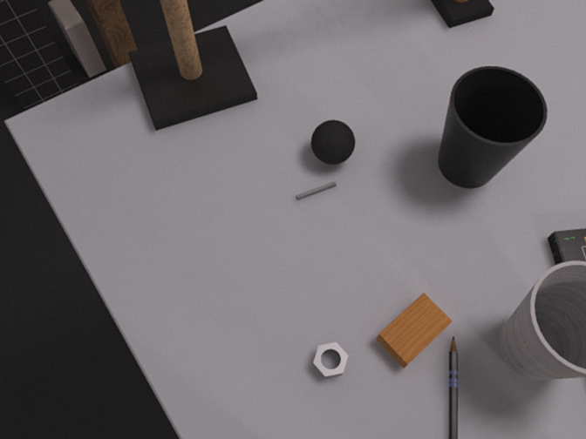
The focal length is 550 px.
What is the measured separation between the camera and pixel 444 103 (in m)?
0.579

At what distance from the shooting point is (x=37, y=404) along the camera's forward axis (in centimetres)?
135.6

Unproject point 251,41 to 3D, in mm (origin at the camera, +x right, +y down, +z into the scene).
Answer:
(-45, -197, 613)

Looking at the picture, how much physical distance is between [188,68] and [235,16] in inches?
4.43

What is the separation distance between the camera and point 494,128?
52.8 centimetres

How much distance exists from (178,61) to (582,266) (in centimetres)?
40.8

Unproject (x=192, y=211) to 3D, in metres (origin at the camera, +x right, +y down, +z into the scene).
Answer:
(-0.094, -0.008, 0.526)

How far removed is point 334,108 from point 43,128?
29.3 centimetres

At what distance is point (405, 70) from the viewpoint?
597 millimetres

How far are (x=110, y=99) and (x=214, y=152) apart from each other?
0.126 m

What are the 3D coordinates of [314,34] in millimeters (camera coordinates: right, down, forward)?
(24, -207, 618)

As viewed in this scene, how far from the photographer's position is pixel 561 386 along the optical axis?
0.457m

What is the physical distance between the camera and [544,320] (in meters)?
0.477

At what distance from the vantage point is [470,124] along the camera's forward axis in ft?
1.759

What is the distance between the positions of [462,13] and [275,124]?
0.252 meters

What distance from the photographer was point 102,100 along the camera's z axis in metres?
0.579

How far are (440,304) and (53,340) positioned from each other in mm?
1207

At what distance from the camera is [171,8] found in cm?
48.5
